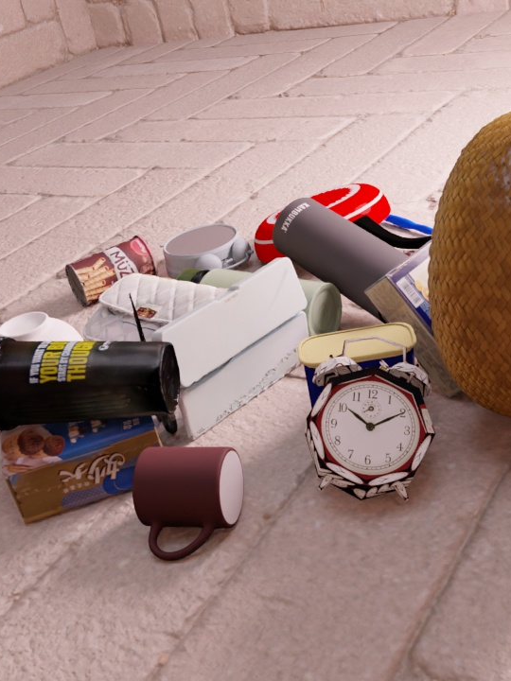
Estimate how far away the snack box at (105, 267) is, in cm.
130.2
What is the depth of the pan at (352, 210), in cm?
122.5
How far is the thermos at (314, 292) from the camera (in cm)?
110.9
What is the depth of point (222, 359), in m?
0.928
